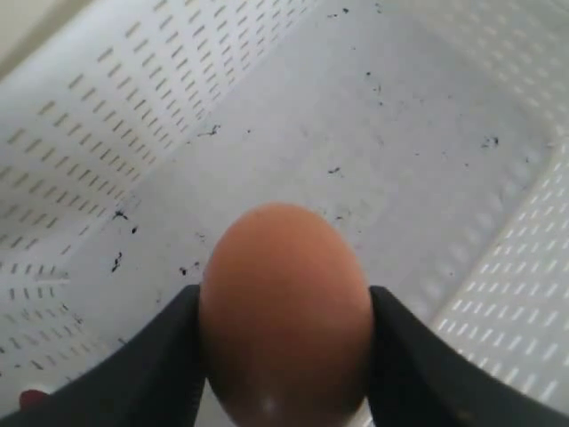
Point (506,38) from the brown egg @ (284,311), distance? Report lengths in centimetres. 15.3 cm
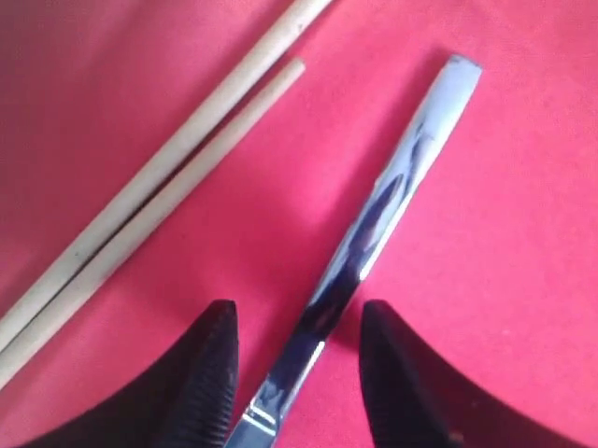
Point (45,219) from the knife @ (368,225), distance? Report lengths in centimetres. 9.6 cm
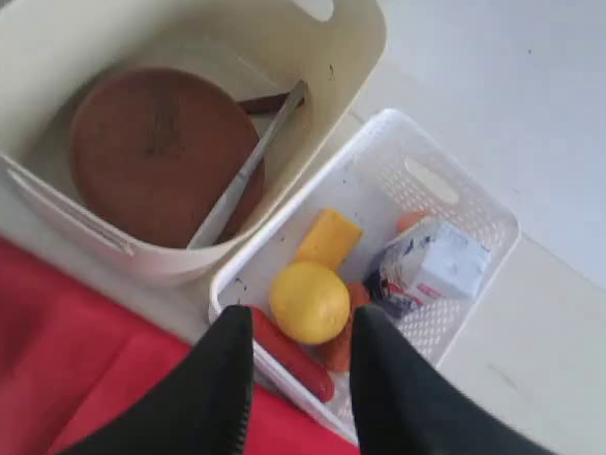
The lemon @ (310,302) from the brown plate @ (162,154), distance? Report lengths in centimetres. 16.0 cm
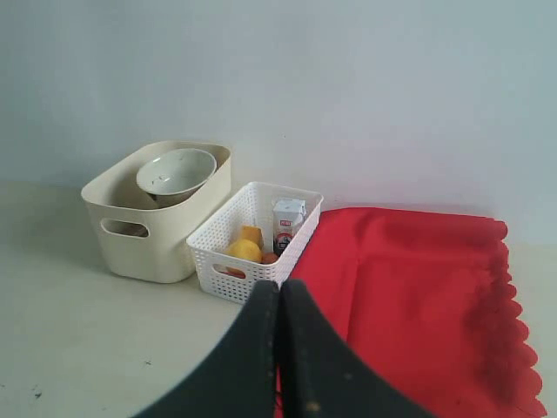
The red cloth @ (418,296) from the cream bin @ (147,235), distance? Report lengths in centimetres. 39.9 cm
